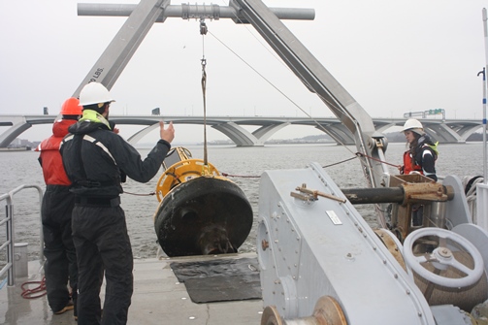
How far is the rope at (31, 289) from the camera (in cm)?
501.2
